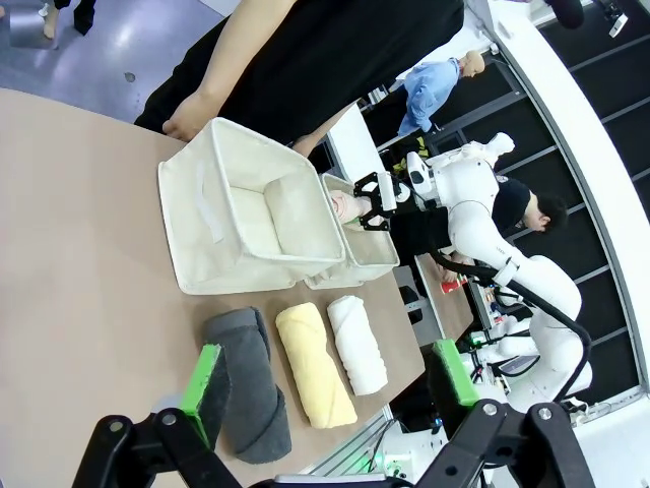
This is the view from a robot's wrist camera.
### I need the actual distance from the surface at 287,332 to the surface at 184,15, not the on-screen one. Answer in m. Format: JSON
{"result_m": 2.66}

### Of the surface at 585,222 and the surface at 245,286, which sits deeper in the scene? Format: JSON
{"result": "surface at 585,222"}

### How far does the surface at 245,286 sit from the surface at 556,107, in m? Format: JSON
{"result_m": 5.19}

